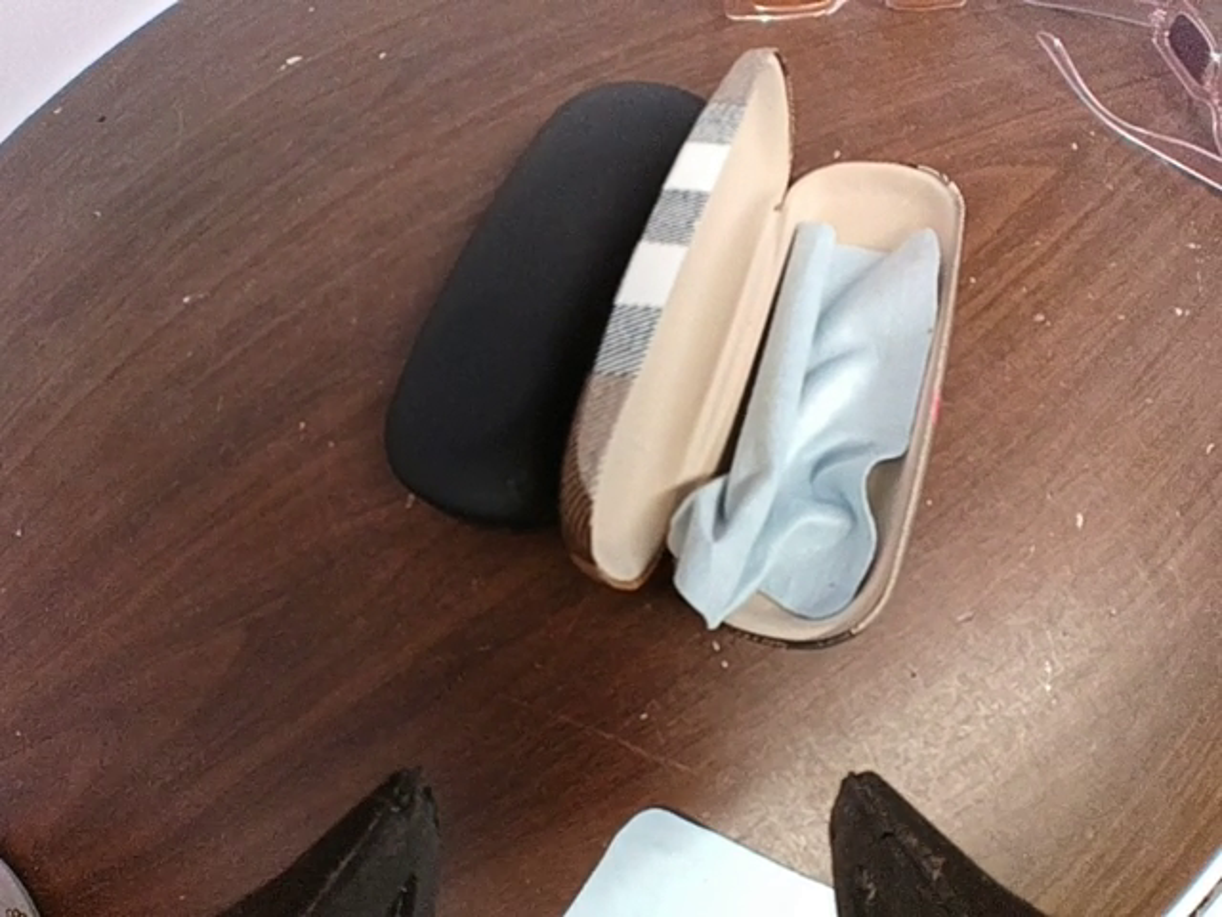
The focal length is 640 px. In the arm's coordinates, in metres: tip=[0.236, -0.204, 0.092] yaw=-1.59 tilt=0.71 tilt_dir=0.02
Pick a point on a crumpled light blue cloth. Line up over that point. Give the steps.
Crumpled light blue cloth: at (821, 440)
Going straight down, the gripper lands at: (643, 747)
Gap right in the image ~ 0.050 m
Gap up in the image ~ 0.084 m
Image right, in the arm's axes = (cos(yaw), sin(yaw)) = (cos(-1.59), sin(-1.59)) = (-0.019, -1.000)
Image up, in the arm's axes = (-sin(yaw), cos(yaw)) = (1.000, -0.019)
Move = gap right * image right + gap up * image up = 0.050 * (-0.019, -1.000) + 0.084 * (1.000, -0.019) = (0.083, -0.052) m
New position = tip + move = (0.236, -0.204) + (0.083, -0.052) = (0.319, -0.256) m
Length of the move = sqrt(0.083**2 + (-0.052)**2) = 0.098 m
Lined up already (within 0.02 m)? 0.098 >= 0.02, so no
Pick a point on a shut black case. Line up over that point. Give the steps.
Shut black case: at (526, 306)
Going straight down, the gripper lands at: (643, 747)
Gap right in the image ~ -0.030 m
Gap up in the image ~ 0.116 m
Image right, in the arm's axes = (cos(yaw), sin(yaw)) = (cos(-1.59), sin(-1.59)) = (-0.019, -1.000)
Image up, in the arm's axes = (-sin(yaw), cos(yaw)) = (1.000, -0.019)
Move = gap right * image right + gap up * image up = -0.030 * (-0.019, -1.000) + 0.116 * (1.000, -0.019) = (0.117, 0.028) m
New position = tip + move = (0.236, -0.204) + (0.117, 0.028) = (0.353, -0.176) m
Length of the move = sqrt(0.117**2 + 0.028**2) = 0.120 m
Lined up already (within 0.02 m)? 0.120 >= 0.02, so no
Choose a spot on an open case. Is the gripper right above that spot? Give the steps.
Open case: at (692, 354)
Going straight down, the gripper lands at: (643, 747)
Gap right in the image ~ 0.013 m
Gap up in the image ~ 0.095 m
Image right, in the arm's axes = (cos(yaw), sin(yaw)) = (cos(-1.59), sin(-1.59)) = (-0.019, -1.000)
Image up, in the arm's axes = (-sin(yaw), cos(yaw)) = (1.000, -0.019)
Move = gap right * image right + gap up * image up = 0.013 * (-0.019, -1.000) + 0.095 * (1.000, -0.019) = (0.095, -0.015) m
New position = tip + move = (0.236, -0.204) + (0.095, -0.015) = (0.331, -0.219) m
Length of the move = sqrt(0.095**2 + (-0.015)**2) = 0.096 m
Lined up (within 0.02 m)? 0.096 >= 0.02, so no
